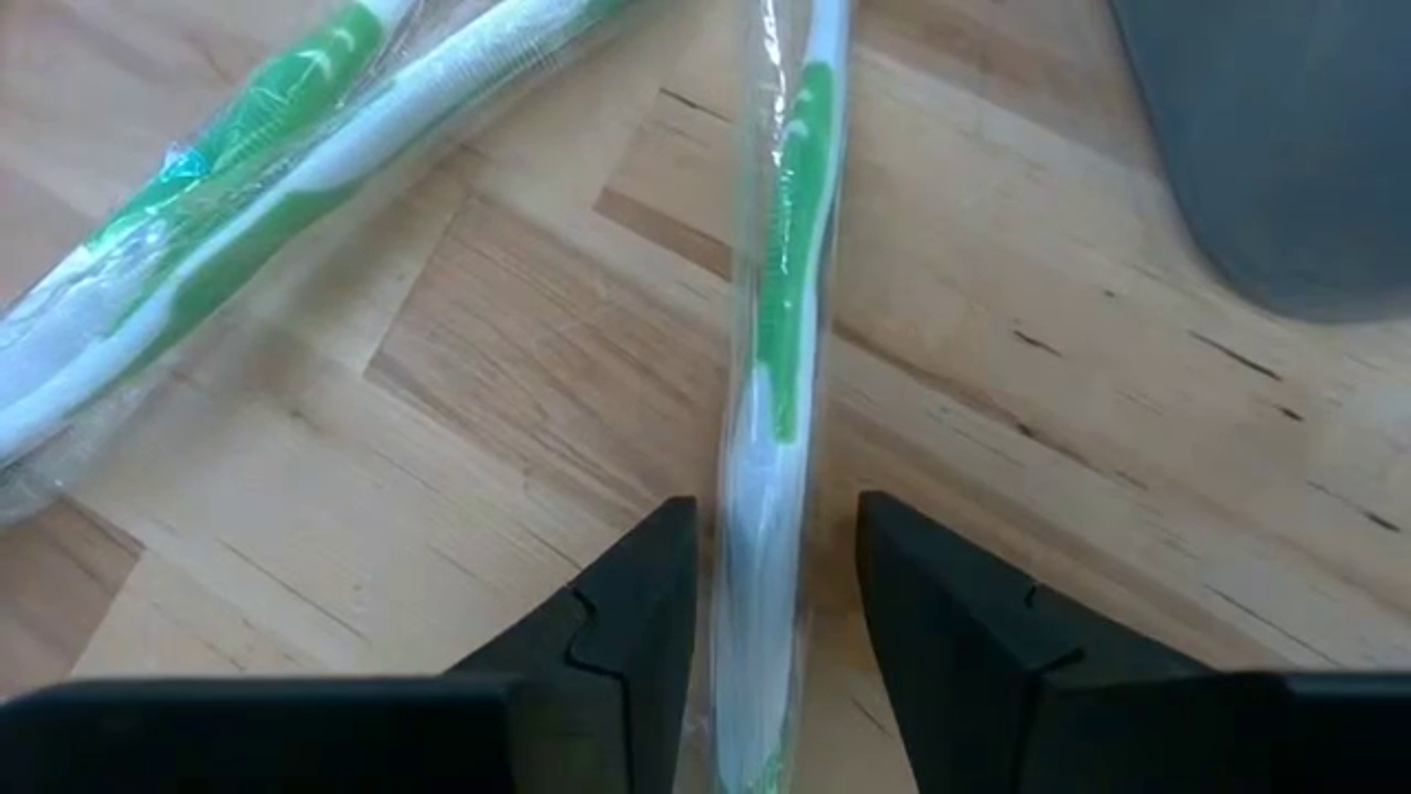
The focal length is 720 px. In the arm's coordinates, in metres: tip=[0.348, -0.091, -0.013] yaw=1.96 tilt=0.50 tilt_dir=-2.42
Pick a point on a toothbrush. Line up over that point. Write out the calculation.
Toothbrush: at (766, 448)
Going straight down, the gripper lands at: (788, 516)
Error right in the picture: about -0.003 m
Error up in the picture: about 0.010 m
Picture right, in the arm's axes = (cos(yaw), sin(yaw)) = (cos(1.96), sin(1.96)) = (-0.379, 0.925)
Picture up, in the arm's axes = (-sin(yaw), cos(yaw)) = (-0.925, -0.379)
Move = error right * picture right + error up * picture up = -0.003 * (-0.379, 0.925) + 0.010 * (-0.925, -0.379) = (-0.008, -0.007) m
New position = tip + move = (0.348, -0.091) + (-0.008, -0.007) = (0.340, -0.098) m
Length of the move = sqrt((-0.008)^2 + (-0.007)^2) = 0.011 m
Already lined up (within 0.02 m)? 0.011 < 0.02, so yes
